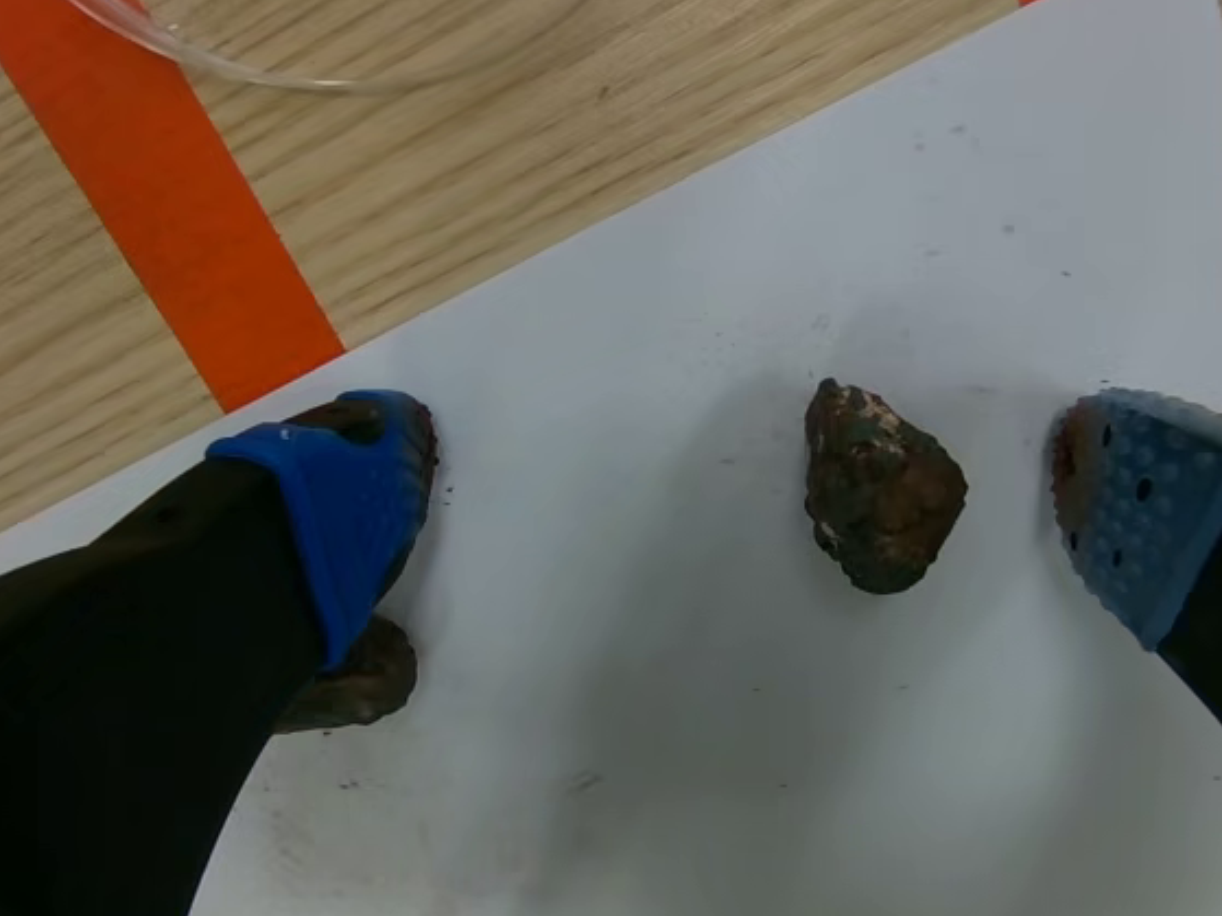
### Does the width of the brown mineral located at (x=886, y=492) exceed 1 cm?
yep

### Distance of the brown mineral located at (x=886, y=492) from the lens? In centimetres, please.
around 10.0 cm

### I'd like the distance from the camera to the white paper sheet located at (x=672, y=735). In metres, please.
around 0.131 m

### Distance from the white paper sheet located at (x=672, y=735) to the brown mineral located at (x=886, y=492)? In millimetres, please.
around 56 mm

